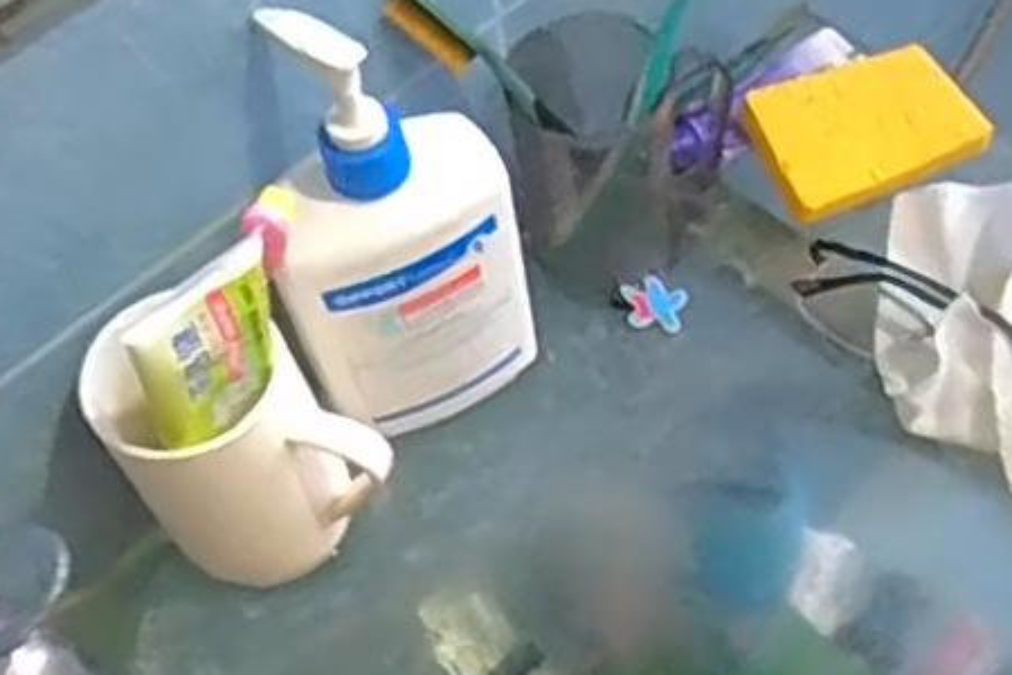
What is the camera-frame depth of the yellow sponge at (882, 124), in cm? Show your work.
Opposite edges: (762, 162), (964, 90)
Actual size across the view ≈ 10.4 cm
Size in the image = √((964 − 762)² + (162 − 90)²) = 214 px
Focal length ≈ 1260 px
Depth = focal length × actual size / size in the image = 1260 × 10.4 / 214 = 61.2 cm
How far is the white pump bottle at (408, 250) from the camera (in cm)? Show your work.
Opposite edges: (261, 8), (443, 422)
Actual size across the view ≈ 17.2 cm
Size in the image = √((443 − 261)² + (422 − 8)²) = 452 px
Depth = focal length × actual size / size in the image = 1260 × 17.2 / 452 = 47.9 cm
